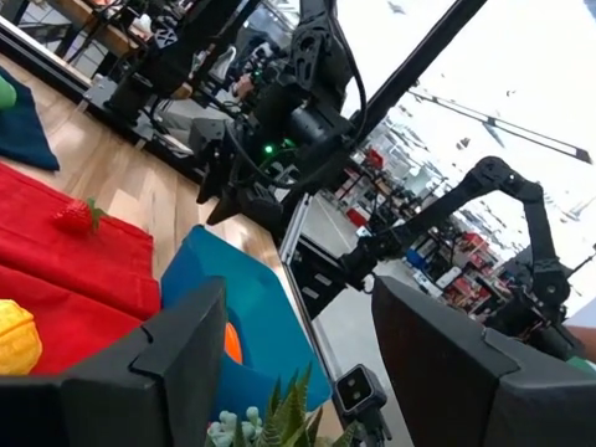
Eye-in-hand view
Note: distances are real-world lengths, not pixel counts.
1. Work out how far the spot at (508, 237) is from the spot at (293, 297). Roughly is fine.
approximately 407 cm
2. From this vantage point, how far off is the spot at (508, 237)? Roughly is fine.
approximately 414 cm
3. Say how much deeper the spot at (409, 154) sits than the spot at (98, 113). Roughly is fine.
approximately 377 cm
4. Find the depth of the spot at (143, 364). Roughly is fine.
approximately 6 cm
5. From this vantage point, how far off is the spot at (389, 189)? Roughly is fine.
approximately 446 cm
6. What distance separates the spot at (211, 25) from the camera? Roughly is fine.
approximately 62 cm
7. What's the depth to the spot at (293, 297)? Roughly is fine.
approximately 65 cm
